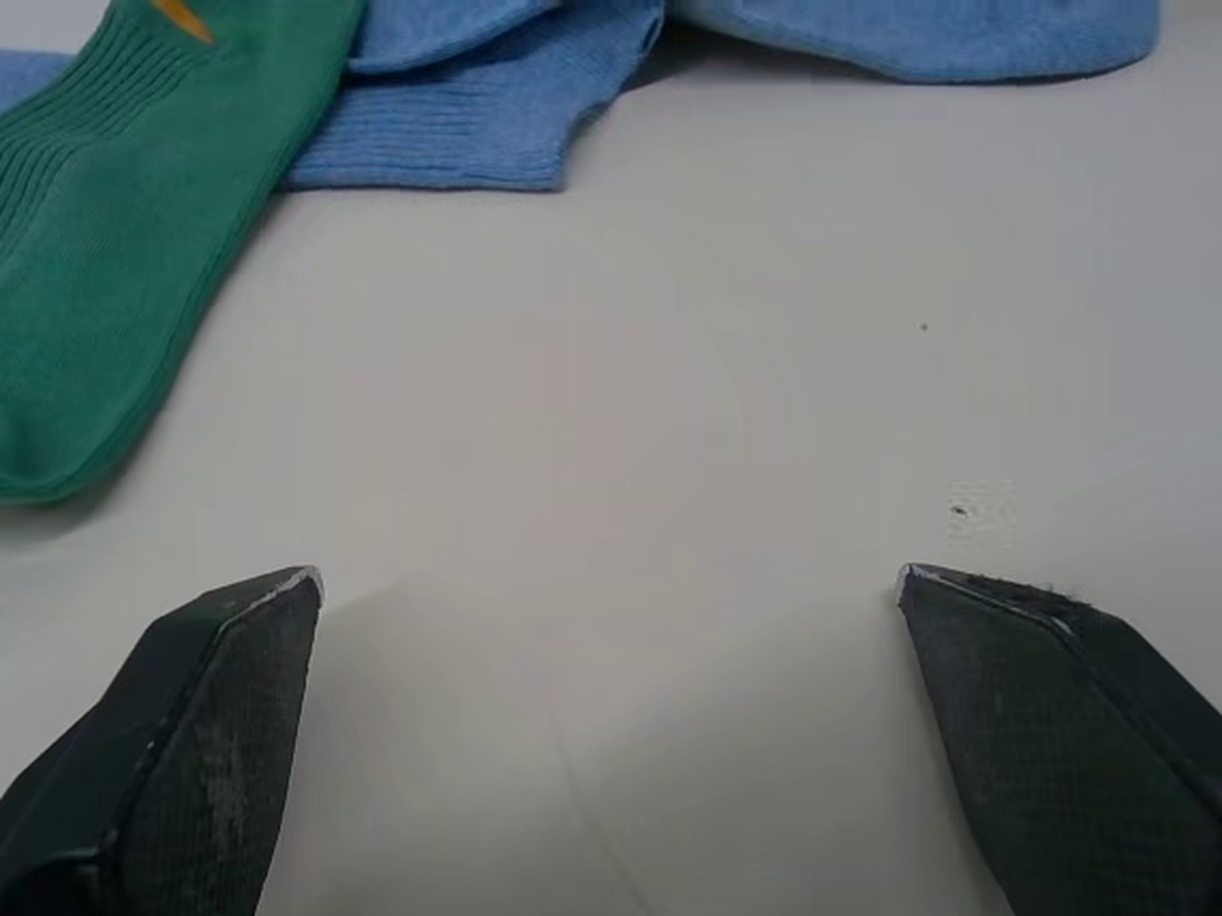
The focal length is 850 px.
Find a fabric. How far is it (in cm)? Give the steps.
Position in the image: (919, 41)
Opposite edges: (752, 41), (1154, 41)
Size in pixels = 1154 − 752 = 402 px
Physical size ≈ 8.5 cm
Distance from the camera = focal length × physical size / size in pixels = 850 × 8.5 / 402 = 18.0 cm
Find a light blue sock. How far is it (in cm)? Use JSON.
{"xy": [482, 118], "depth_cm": 18.3}
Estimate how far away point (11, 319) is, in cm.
15.5
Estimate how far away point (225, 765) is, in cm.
7.1
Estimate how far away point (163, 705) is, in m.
0.07
